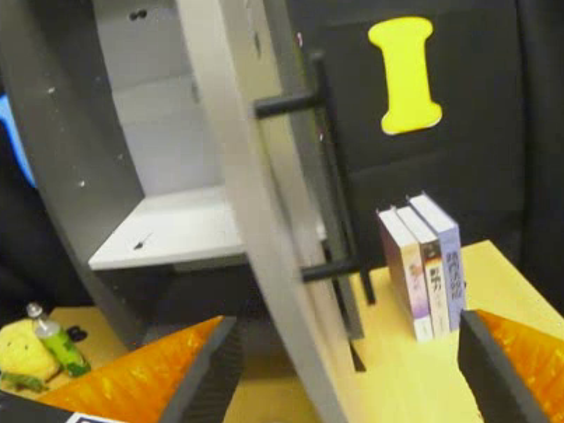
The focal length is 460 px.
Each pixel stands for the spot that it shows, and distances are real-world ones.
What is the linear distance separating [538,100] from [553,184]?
0.886 ft

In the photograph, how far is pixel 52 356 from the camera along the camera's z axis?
2.595 ft

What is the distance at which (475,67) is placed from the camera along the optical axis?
3.328 ft

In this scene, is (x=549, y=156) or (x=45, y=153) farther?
(x=549, y=156)

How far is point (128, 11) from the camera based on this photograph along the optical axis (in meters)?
0.705

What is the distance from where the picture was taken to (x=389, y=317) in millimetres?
829

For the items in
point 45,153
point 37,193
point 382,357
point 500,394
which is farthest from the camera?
point 37,193

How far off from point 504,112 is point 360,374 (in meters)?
0.840

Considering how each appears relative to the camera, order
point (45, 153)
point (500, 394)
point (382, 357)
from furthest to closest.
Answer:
point (382, 357)
point (45, 153)
point (500, 394)

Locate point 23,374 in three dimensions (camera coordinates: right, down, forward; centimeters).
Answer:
(-52.4, 39.9, 76.1)

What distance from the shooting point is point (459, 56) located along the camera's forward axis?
1000 millimetres

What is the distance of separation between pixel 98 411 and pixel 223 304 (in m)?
0.705

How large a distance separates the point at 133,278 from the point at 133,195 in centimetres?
17.2

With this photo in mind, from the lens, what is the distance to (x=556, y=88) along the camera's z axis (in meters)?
0.952

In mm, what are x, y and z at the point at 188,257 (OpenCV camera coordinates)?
(-121, 70, 584)

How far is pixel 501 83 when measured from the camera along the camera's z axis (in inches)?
40.84

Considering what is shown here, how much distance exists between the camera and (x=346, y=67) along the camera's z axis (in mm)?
992

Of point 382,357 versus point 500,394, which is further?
point 382,357

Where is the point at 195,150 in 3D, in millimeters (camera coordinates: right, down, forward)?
(-160, -122, 820)

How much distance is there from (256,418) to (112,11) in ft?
2.666

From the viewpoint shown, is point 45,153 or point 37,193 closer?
point 45,153

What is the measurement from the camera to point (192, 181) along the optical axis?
84.7 cm

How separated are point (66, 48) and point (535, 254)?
1.371 metres
